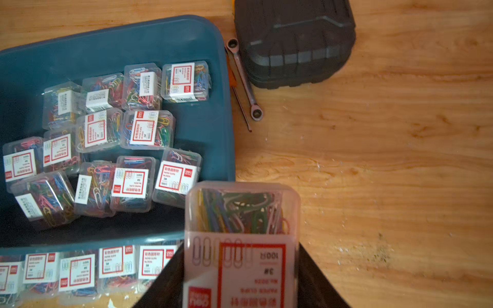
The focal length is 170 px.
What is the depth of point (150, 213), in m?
0.239
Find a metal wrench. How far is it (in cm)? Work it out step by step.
Location: (255, 111)
Opposite edges: (230, 39), (259, 120)
Apparent span = √((259 - 230)² + (120 - 39)²) = 86 px
True span ≈ 13.9 cm
Depth = focal length × true span / apparent span = 170 × 13.9 / 86 = 27.5 cm
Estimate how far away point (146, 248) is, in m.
0.220
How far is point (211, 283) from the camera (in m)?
0.072
